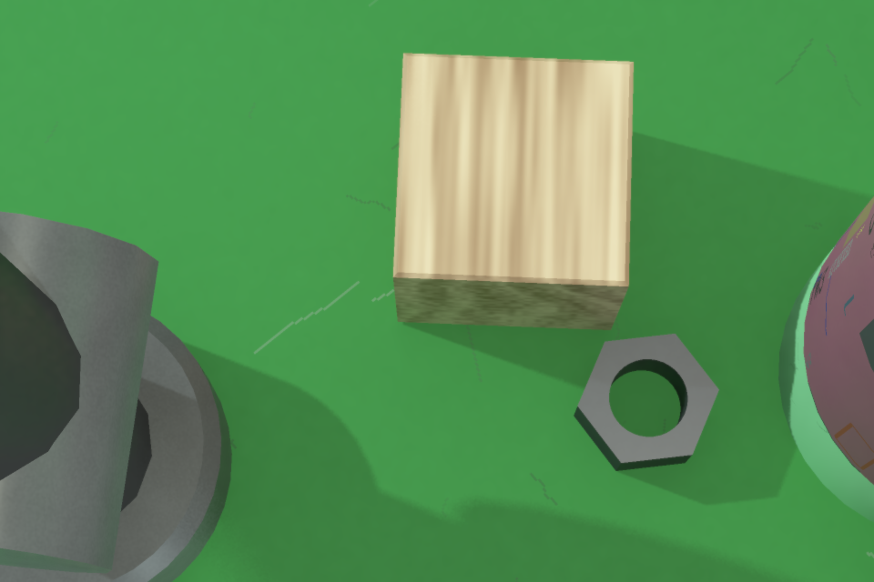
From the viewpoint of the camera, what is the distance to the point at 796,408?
0.54 meters

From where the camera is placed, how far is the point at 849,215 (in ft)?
1.86

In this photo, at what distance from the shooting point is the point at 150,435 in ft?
1.71

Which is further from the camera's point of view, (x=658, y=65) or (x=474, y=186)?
(x=658, y=65)

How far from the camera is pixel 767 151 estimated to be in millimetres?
571

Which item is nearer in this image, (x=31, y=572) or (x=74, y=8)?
(x=31, y=572)

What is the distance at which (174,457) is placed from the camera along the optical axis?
0.52 m

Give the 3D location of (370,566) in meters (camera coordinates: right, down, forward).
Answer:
(-0.017, 0.073, 0.548)

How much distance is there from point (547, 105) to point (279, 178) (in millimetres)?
91

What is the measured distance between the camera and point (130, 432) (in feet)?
1.45

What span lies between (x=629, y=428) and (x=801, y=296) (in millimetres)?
57

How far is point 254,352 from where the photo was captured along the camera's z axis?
0.56 meters

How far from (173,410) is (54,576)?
0.05 m

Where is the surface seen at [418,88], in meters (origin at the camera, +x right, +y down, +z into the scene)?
(-0.005, -0.050, 0.516)

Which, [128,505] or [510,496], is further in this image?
[510,496]

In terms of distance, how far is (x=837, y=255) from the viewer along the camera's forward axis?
0.49 metres

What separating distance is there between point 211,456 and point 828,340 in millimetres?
155
